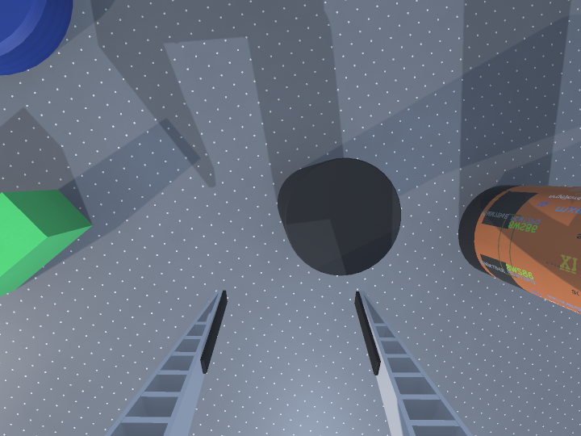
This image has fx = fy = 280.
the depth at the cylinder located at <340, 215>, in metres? 0.107
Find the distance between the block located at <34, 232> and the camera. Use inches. 5.3
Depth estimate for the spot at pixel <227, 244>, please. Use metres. 0.178
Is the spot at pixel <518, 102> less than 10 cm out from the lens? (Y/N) N.
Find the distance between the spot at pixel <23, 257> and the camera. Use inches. 5.3
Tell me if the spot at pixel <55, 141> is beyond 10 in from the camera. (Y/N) N.
